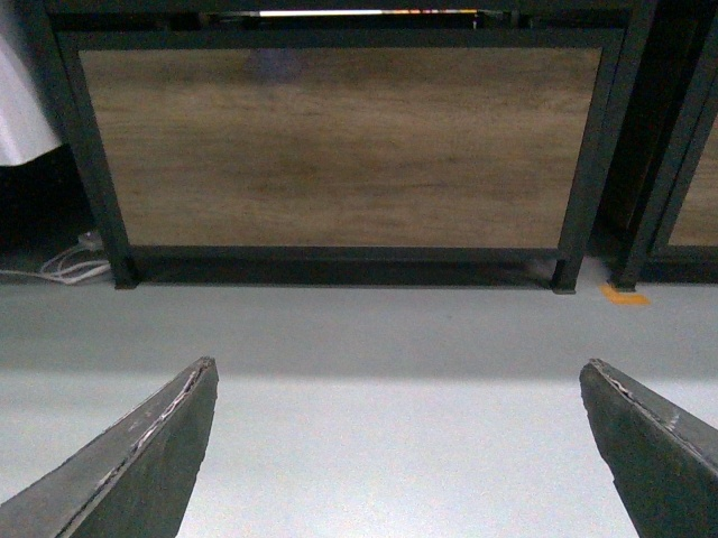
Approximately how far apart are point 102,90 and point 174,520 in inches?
38.89

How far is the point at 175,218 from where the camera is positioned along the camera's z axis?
0.997 meters

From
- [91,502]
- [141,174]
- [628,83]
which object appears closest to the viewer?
[91,502]

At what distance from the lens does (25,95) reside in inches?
32.65

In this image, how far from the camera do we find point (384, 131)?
88.0 cm

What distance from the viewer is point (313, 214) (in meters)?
0.980

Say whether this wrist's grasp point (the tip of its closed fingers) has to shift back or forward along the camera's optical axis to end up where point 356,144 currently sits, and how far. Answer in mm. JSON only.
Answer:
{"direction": "forward", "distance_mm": 794}

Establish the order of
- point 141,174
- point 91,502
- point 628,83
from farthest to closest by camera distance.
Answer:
point 141,174, point 628,83, point 91,502

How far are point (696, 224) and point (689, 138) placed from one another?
0.215 meters

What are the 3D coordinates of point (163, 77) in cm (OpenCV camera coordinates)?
(-37.1, -37.3, 84.1)

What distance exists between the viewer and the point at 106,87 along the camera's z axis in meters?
0.854

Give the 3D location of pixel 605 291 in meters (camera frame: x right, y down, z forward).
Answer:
(0.585, 0.042, 1.053)

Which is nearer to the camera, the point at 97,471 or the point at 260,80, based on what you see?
the point at 97,471

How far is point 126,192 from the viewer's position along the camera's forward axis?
967mm

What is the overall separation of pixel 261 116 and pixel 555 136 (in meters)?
0.579

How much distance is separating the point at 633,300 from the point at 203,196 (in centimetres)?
99.6

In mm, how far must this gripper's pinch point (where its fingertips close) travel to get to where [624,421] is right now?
46

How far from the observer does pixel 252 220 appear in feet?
3.259

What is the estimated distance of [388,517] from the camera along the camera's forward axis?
23.23 inches

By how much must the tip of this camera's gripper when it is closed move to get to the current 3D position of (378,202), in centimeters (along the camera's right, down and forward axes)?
(3.5, -17.7, 86.0)

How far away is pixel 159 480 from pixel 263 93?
34.39 inches

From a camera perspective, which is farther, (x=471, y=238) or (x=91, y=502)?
(x=471, y=238)

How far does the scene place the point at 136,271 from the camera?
3.645 feet

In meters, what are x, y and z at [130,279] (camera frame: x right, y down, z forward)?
(-0.561, 0.013, 1.094)

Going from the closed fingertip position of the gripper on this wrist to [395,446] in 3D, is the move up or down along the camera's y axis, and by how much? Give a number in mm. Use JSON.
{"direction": "down", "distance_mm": 244}

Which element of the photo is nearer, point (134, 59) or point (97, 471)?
point (97, 471)

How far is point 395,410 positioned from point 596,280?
0.662 meters
